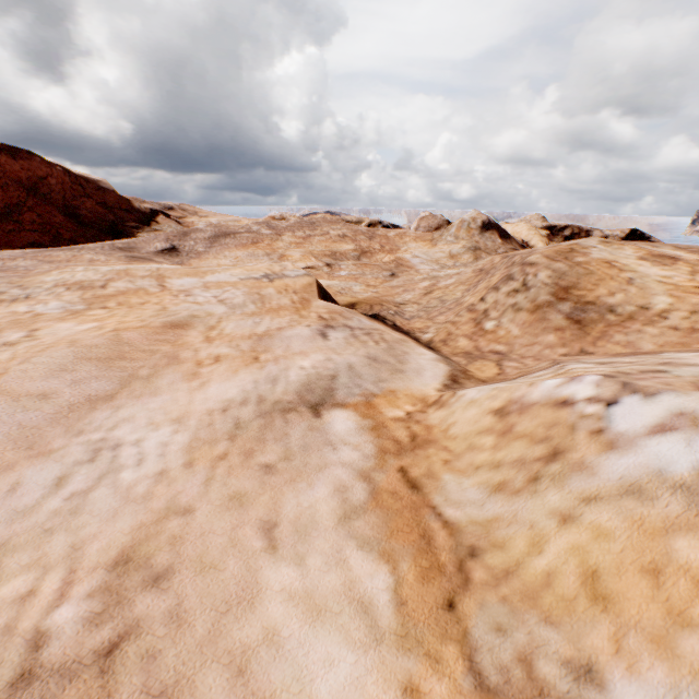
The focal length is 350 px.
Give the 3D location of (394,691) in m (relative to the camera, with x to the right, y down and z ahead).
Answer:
(0.22, 1.67, 1.70)

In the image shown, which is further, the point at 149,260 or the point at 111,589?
the point at 149,260

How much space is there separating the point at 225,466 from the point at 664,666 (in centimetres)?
287

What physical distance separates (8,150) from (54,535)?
30.5m

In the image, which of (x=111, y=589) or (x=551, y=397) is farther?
(x=551, y=397)

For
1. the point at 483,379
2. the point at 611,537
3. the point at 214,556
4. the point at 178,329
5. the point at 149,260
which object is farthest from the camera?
the point at 149,260

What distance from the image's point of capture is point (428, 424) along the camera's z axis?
3.58m

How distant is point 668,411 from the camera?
7.80 feet

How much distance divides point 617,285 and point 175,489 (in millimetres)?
6735

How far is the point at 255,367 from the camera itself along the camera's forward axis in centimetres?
444

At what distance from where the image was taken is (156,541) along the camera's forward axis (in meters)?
2.32

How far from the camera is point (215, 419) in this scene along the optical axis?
137 inches

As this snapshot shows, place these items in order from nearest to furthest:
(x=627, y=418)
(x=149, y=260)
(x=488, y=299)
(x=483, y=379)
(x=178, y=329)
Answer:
(x=627, y=418) → (x=483, y=379) → (x=178, y=329) → (x=488, y=299) → (x=149, y=260)

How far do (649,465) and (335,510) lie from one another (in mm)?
2045

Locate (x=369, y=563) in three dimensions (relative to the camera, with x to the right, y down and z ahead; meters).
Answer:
(0.13, 1.35, 2.21)

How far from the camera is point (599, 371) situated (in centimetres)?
307

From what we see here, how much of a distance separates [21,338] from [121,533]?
4.02 m

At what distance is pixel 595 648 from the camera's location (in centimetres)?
176

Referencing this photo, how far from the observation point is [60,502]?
8.45 feet

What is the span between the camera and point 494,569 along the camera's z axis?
6.84 feet

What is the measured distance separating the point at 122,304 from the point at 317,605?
6268 mm

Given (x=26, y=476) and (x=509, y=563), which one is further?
(x=26, y=476)

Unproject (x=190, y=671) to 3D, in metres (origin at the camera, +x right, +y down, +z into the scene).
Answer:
(-0.79, 1.59, 1.73)
